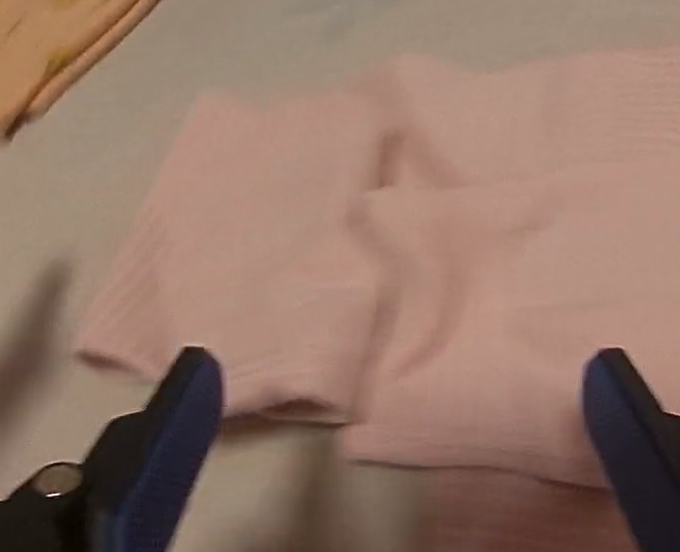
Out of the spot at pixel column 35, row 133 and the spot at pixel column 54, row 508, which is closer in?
the spot at pixel column 54, row 508

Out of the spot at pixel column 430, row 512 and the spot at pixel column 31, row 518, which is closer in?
the spot at pixel column 31, row 518

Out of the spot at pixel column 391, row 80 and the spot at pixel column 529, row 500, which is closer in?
the spot at pixel column 529, row 500

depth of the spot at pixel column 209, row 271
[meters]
0.229 m

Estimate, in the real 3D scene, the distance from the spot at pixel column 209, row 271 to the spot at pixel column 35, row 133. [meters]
0.208 m

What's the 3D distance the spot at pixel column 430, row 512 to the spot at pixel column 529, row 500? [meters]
0.027 m

